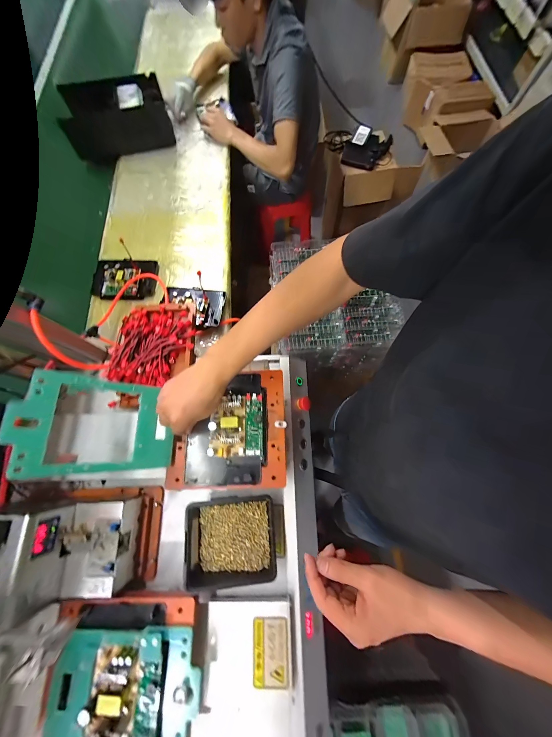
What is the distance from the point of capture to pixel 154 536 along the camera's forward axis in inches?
17.02

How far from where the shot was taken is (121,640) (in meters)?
0.340

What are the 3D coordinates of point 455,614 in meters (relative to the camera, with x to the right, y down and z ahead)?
(0.195, 0.267, 0.269)

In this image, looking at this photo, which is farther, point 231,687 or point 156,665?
point 231,687

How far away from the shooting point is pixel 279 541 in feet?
1.420

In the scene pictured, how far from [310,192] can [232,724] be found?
197.8cm

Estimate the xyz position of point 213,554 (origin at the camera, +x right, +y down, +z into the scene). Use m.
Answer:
(-0.102, 0.302, 0.403)

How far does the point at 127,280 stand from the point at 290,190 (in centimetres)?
91.3

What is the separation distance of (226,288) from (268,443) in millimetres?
532

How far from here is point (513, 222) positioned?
0.164m

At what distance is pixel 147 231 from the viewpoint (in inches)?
31.17

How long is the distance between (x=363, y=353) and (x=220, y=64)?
1365mm

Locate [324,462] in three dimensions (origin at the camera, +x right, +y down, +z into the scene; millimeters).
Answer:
(268, 516, 1368)

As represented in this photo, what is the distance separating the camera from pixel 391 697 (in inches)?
20.90

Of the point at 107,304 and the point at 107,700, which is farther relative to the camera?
the point at 107,304

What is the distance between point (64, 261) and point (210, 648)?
42.19 inches

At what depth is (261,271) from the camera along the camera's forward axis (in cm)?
147.7

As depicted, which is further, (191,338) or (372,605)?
(191,338)

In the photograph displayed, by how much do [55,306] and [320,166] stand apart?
1.419 metres

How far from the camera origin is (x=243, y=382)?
17.66 inches

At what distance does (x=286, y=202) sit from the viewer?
1266mm

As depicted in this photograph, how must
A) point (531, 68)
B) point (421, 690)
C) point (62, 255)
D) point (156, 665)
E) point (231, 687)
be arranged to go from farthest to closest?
1. point (531, 68)
2. point (62, 255)
3. point (421, 690)
4. point (231, 687)
5. point (156, 665)

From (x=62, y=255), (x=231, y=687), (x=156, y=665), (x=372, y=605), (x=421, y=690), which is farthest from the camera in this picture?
(x=62, y=255)
